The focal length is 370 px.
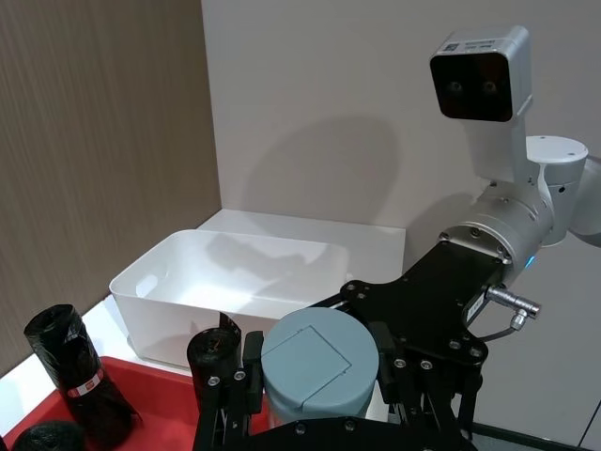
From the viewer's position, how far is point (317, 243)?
1.925 ft

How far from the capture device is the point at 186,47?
78.7cm

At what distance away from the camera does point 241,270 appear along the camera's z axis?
633mm

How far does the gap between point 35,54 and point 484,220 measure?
57.3 cm

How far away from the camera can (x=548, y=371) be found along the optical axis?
972 millimetres

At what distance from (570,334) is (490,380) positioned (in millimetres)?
243

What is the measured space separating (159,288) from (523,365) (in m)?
0.95

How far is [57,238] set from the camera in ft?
1.79

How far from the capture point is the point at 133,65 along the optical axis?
649mm

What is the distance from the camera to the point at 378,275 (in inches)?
27.91

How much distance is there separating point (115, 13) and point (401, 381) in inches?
27.45

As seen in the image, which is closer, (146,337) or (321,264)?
(146,337)

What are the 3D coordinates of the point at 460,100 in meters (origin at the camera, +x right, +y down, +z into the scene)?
(0.088, -0.067, 0.205)

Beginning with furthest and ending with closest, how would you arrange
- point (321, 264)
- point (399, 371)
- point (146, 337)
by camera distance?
point (321, 264), point (146, 337), point (399, 371)

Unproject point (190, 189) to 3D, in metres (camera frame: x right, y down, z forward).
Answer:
(-0.260, -0.073, 0.859)

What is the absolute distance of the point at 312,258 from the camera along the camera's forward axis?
0.60m

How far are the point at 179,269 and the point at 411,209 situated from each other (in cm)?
53.1

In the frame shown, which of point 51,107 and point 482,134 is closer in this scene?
point 482,134

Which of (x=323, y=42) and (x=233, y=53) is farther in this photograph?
(x=233, y=53)

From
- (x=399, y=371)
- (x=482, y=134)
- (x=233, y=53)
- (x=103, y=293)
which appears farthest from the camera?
(x=233, y=53)

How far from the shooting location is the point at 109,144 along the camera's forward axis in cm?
61.8

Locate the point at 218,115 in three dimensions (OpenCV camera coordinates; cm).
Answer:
(-20.6, -25.9, 90.6)

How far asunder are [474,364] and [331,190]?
0.73m
